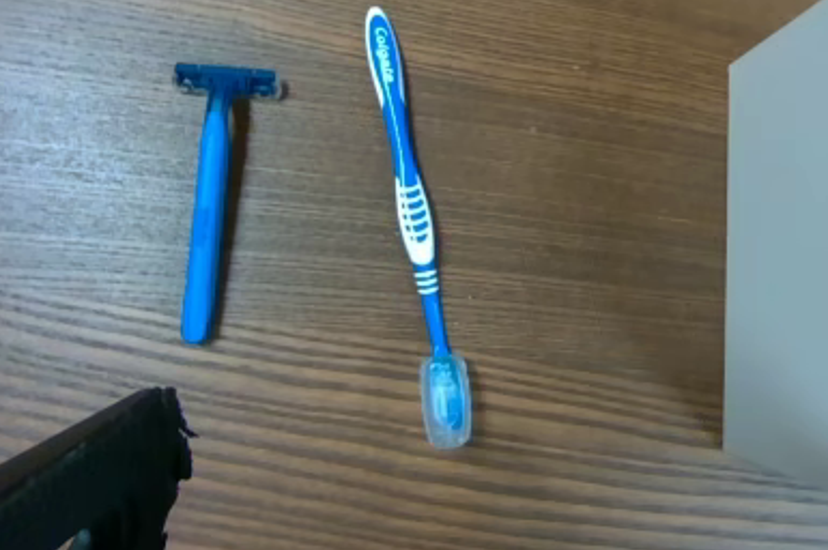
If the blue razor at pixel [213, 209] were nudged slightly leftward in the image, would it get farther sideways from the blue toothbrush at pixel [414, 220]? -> yes
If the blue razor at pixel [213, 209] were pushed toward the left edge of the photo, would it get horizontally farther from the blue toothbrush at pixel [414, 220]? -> yes
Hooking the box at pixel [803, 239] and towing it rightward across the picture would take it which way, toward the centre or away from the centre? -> away from the centre
